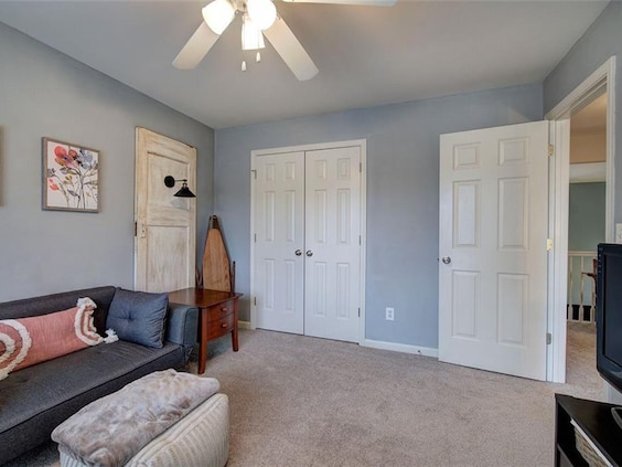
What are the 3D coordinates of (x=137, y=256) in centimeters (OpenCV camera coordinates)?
(-155, 21, 273)

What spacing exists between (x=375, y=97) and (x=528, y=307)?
2.20m

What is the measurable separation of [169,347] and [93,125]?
180 cm

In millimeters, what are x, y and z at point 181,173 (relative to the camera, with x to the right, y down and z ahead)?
(-1379, -631, 3265)

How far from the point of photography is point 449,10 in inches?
71.2

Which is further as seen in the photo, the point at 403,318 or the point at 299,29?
the point at 403,318

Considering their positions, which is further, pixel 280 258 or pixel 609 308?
pixel 280 258

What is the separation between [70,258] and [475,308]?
10.6ft

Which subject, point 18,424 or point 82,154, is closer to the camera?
point 18,424

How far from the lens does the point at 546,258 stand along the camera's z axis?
98.9 inches

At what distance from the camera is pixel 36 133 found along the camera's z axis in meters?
2.01

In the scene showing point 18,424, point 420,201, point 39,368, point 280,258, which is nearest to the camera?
point 18,424

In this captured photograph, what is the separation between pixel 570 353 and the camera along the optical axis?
3.02 metres

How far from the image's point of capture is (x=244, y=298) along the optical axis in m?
3.76

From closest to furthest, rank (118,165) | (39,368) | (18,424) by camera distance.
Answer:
(18,424)
(39,368)
(118,165)

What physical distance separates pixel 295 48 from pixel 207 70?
1.11m

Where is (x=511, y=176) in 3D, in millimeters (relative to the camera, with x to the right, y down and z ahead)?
(1594, -459, 2601)

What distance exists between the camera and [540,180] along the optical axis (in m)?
2.52

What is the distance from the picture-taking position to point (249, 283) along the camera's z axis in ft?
12.2

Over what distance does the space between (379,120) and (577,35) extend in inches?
59.1

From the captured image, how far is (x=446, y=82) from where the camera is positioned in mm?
2682

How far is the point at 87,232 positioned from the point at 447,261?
2.95 m

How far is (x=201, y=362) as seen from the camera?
2.48 meters
